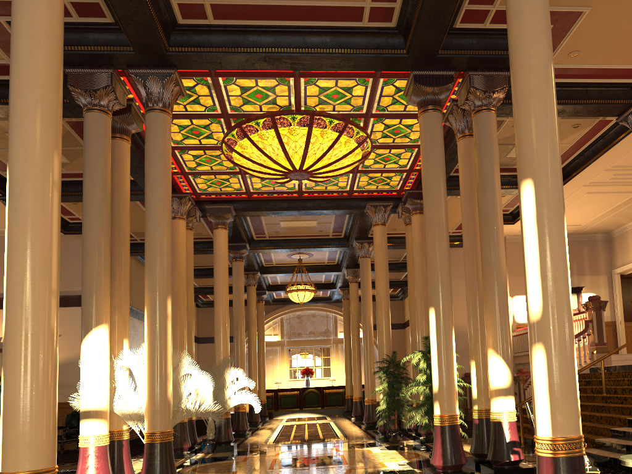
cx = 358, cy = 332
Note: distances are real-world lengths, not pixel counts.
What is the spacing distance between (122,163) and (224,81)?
2017mm

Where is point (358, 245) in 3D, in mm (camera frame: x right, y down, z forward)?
(-18, -2710, 16783)

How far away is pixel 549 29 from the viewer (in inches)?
174

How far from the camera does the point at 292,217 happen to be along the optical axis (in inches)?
599

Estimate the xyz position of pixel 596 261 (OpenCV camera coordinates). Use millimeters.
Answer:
(8462, -2540, 19137)

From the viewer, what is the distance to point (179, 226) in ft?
39.8

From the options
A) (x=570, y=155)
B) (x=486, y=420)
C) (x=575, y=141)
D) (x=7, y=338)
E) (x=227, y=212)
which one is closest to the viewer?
(x=7, y=338)

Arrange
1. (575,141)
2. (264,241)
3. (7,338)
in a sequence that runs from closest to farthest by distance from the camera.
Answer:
(7,338) → (575,141) → (264,241)

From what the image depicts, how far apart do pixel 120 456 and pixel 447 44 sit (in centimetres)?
742

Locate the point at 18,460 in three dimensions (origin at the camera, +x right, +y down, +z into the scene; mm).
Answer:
(-2318, 874, 3677)

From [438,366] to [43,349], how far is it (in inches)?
198

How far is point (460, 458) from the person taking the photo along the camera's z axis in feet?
24.2

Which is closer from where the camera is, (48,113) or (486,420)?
(48,113)

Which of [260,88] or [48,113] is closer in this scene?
[48,113]

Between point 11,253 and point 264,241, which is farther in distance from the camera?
point 264,241

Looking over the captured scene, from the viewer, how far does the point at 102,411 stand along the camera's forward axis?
708 centimetres

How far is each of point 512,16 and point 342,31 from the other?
345cm

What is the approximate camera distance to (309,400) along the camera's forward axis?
2605 centimetres

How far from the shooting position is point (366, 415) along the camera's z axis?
16364 millimetres

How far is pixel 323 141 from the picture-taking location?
9.78 metres

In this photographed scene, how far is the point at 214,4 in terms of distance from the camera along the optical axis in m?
6.69

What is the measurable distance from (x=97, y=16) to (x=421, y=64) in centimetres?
429

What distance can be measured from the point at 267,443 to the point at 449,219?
8330mm
